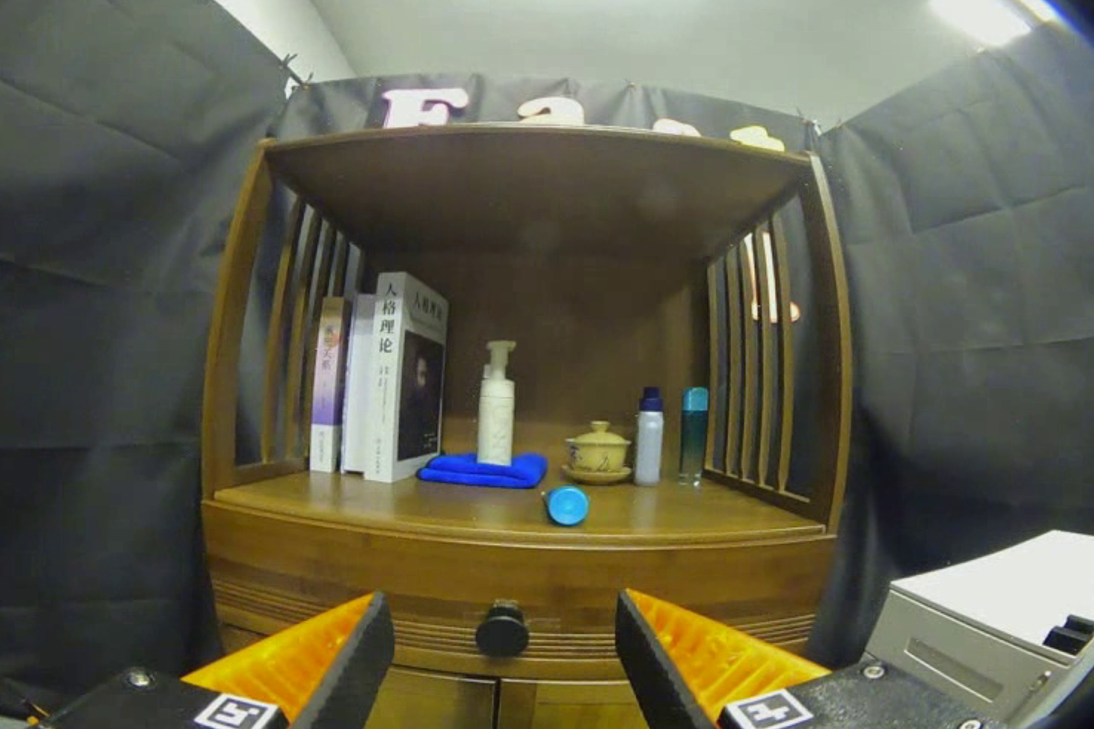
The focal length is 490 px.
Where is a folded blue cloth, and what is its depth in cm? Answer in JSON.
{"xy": [483, 471], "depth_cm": 54.8}
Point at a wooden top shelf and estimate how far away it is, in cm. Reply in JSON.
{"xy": [534, 160], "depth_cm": 42.2}
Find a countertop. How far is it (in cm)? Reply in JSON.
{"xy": [430, 504], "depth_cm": 42.5}
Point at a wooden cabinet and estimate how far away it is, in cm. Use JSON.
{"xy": [519, 553], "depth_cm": 32.5}
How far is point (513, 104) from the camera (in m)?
1.18
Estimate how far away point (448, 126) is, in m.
0.38
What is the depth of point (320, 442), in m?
0.55
